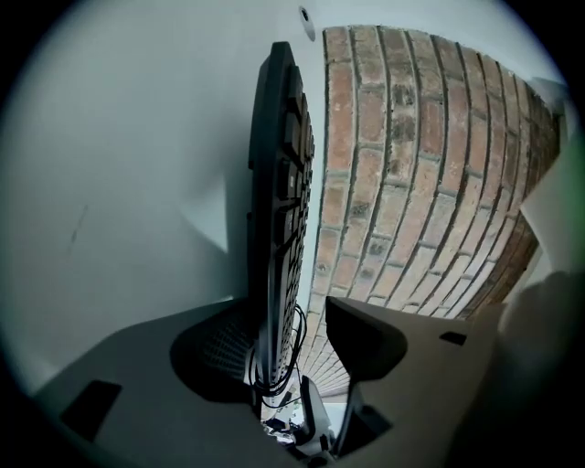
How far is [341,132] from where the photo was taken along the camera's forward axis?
259 millimetres

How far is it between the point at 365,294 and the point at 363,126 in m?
0.479

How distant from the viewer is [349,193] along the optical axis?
0.311 m

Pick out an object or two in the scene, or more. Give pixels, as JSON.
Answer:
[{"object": "keyboard", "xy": [279, 183]}]

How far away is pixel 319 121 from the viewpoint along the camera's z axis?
0.806 feet

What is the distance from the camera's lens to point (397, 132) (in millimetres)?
210

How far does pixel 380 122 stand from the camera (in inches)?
8.50

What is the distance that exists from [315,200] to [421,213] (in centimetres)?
25.9

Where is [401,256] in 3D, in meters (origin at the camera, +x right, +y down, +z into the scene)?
(0.290, 0.061, 0.314)

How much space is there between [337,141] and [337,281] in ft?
1.338

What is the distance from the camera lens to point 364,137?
24.4 cm

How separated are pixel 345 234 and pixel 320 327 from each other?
519 mm

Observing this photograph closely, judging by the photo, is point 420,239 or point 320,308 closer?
point 420,239

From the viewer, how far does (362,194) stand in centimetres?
29.9

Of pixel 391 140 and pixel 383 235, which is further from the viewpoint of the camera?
pixel 383 235

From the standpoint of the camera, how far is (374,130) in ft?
0.750

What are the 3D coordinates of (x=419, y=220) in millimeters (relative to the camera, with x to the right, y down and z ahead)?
(299, -31, 263)
